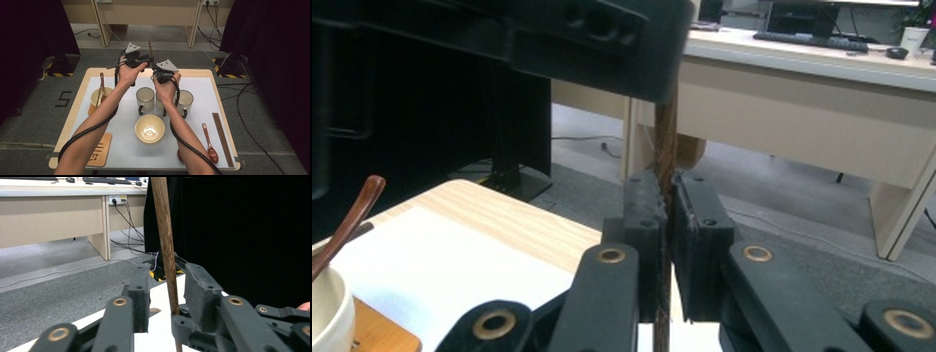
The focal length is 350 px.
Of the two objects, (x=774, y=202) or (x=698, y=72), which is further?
(x=774, y=202)

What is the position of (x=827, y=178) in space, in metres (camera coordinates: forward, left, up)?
(1.985, -1.184, -0.014)

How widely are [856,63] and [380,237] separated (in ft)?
4.503

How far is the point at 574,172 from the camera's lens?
1.908 meters

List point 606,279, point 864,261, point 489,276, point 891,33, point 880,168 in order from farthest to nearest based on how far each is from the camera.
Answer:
point 891,33
point 864,261
point 880,168
point 489,276
point 606,279

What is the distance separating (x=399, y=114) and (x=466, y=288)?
47.68 inches

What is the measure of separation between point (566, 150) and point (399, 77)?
3.333ft

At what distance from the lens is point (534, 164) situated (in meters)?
1.567

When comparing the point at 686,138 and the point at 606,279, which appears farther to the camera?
the point at 686,138

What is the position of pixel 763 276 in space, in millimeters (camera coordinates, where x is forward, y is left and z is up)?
(62, -25, -18)

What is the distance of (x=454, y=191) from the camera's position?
1.711 ft

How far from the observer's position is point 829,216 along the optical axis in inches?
64.87

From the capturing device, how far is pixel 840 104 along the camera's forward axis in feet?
4.041

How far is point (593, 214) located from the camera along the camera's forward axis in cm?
156.6

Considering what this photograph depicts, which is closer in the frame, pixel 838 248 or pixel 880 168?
pixel 880 168

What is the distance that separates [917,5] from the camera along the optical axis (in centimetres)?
132.8

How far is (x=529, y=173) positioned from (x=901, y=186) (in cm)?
169.8

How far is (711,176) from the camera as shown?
1943 millimetres

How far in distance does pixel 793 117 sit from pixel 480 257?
4.239 ft

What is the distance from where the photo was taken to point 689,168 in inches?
80.22

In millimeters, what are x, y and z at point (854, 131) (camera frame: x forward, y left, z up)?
(1255, -852, 163)

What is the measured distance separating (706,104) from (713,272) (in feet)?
4.829

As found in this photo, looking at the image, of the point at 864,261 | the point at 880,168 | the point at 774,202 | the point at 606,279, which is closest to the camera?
the point at 606,279
